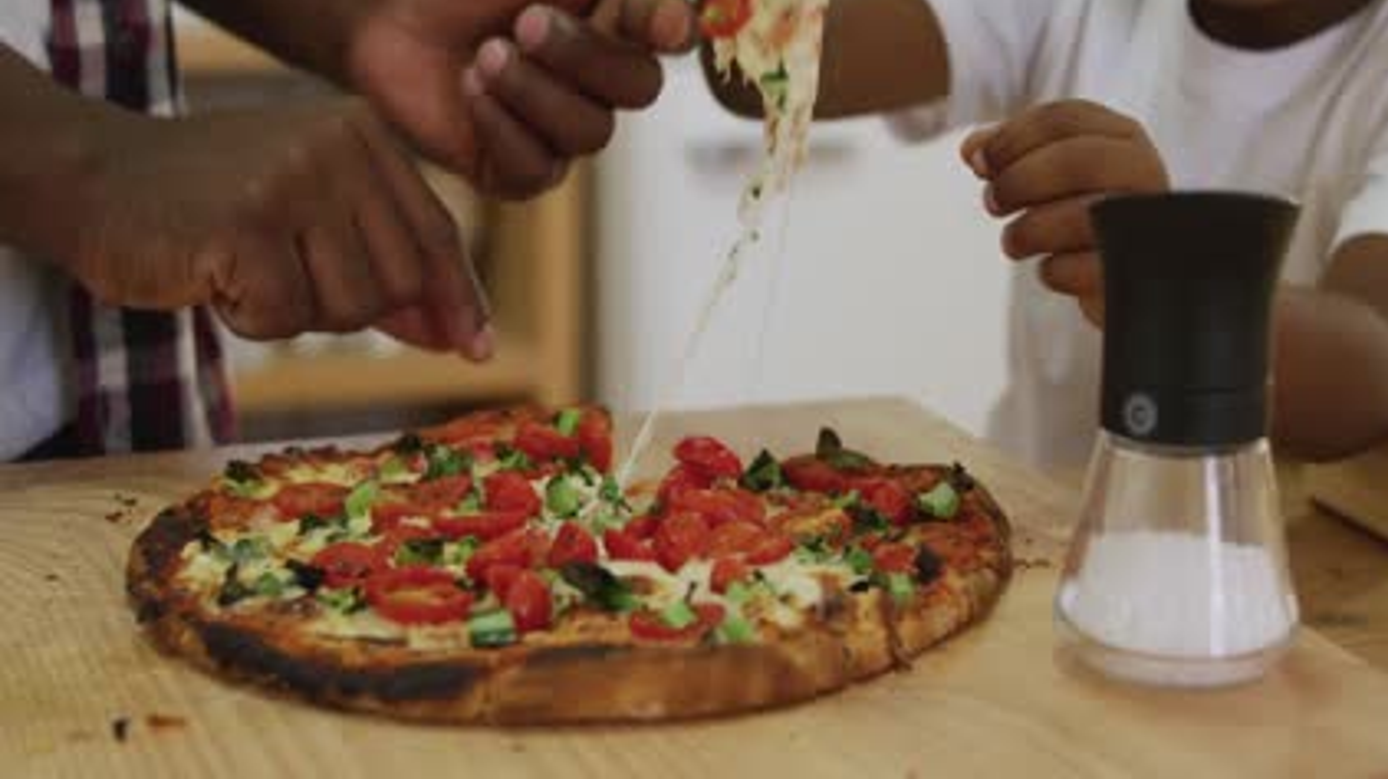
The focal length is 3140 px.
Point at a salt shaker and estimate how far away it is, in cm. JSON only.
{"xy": [1182, 451], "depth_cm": 90.8}
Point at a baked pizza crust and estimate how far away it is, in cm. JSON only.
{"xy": [564, 665], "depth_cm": 91.1}
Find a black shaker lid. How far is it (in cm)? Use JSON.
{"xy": [1189, 313], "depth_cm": 89.4}
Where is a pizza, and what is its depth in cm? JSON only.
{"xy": [564, 573], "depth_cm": 96.8}
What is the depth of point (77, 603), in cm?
101.7
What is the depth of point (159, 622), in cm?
96.7
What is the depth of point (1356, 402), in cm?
116.4
